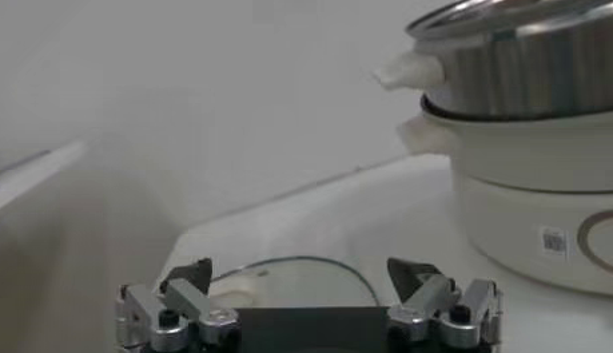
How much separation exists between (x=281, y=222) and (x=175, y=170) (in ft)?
0.697

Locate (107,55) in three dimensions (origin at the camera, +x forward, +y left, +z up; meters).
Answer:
(0.660, 0.312, 0.189)

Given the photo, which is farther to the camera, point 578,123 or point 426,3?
point 426,3

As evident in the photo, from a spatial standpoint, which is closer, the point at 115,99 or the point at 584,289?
the point at 584,289

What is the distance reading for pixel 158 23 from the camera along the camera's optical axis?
64.8 cm

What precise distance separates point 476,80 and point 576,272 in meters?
0.154

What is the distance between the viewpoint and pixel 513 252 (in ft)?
1.193

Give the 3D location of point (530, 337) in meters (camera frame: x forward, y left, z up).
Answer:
(0.322, -0.158, -0.113)

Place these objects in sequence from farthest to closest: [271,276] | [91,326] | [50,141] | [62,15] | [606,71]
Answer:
[91,326] → [50,141] → [62,15] → [271,276] → [606,71]

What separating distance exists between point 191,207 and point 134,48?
27.5 centimetres

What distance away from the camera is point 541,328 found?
326 mm

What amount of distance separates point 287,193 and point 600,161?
50.5 centimetres

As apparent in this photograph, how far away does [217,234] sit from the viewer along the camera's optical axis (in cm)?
68.5

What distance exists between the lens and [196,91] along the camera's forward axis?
2.241 feet

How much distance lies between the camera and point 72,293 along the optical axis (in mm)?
789

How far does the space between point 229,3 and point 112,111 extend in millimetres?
255

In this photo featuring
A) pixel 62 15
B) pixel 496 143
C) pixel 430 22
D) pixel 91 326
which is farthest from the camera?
pixel 91 326

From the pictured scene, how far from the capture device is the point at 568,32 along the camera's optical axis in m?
0.259

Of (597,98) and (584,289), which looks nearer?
(597,98)

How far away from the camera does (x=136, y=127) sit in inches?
27.48

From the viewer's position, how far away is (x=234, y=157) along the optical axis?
28.32 inches

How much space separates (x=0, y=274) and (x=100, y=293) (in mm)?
187

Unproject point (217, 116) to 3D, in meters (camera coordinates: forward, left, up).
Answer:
(0.697, 0.145, 0.096)
